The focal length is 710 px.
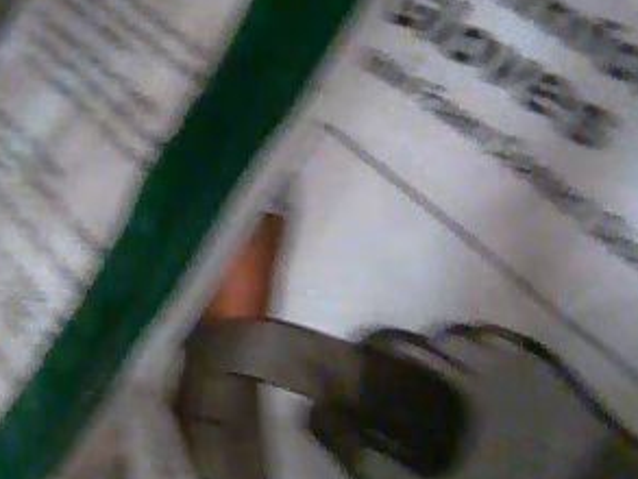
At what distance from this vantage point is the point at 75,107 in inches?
4.65

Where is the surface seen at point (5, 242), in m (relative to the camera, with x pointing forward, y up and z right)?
(0.120, -0.001, -0.056)

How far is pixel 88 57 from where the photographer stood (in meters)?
0.12

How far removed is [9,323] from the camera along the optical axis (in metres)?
0.12

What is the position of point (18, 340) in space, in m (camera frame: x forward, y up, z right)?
(0.115, -0.017, -0.051)

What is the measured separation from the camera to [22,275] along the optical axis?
0.12 m

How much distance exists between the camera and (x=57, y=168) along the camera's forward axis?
0.386 feet

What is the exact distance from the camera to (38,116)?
122 millimetres

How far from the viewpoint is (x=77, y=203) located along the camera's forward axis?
0.375 feet

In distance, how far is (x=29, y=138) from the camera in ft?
0.40

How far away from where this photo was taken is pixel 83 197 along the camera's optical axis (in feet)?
0.38
